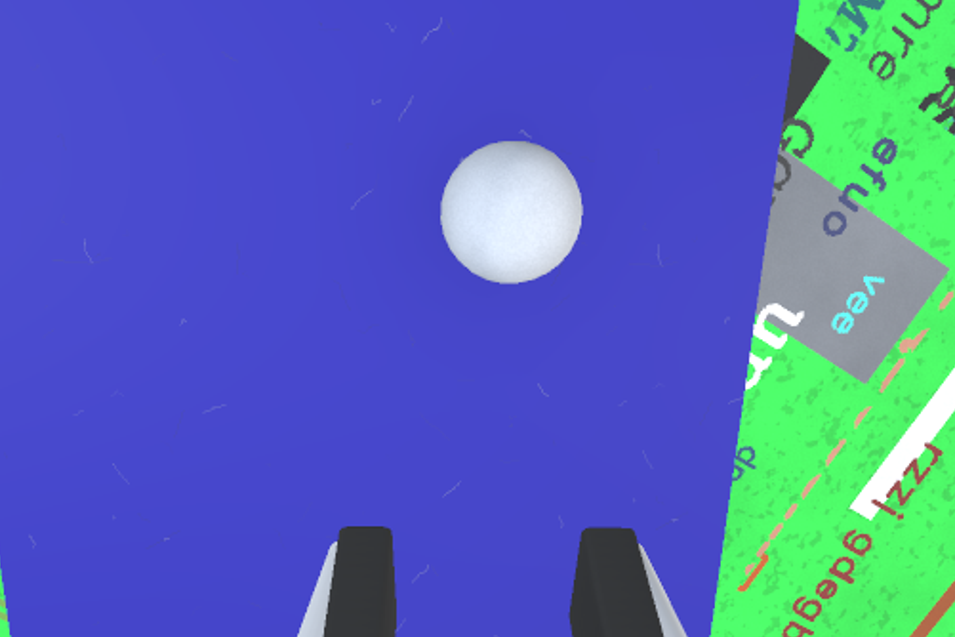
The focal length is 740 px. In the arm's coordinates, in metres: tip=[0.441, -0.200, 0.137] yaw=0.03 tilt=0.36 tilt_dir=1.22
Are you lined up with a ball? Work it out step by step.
Ball: pixel (511, 212)
Going straight down, the gripper lands at: (395, 313)
Error right in the picture ≈ 0.029 m
Error up in the picture ≈ 0.033 m
Picture right, in the arm's axes = (cos(yaw), sin(yaw)) = (cos(0.03), sin(0.03)) = (1.000, 0.030)
Picture up, in the arm's axes = (-sin(yaw), cos(yaw)) = (-0.030, 1.000)
Move = error right × picture right + error up × picture up = 0.029 × (1.000, 0.030) + 0.033 × (-0.030, 1.000) = (0.028, 0.034) m
Target = tip + move = (0.441, -0.200) + (0.028, 0.034) = (0.469, -0.166) m
Distance to move = √(0.028² + 0.034²) = 0.044 m
Lined up (within 0.02 m)? 0.044 ≥ 0.02, so no
